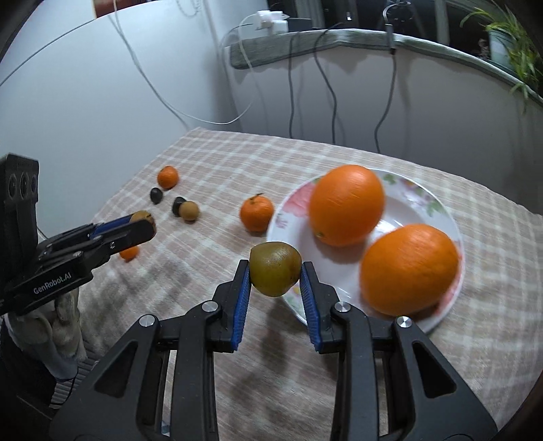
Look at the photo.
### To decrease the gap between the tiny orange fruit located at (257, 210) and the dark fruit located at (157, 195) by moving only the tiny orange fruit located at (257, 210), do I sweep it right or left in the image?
Left

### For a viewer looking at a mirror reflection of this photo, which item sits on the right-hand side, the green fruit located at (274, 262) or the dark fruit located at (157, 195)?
The dark fruit

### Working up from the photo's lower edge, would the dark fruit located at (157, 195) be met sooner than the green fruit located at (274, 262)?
No

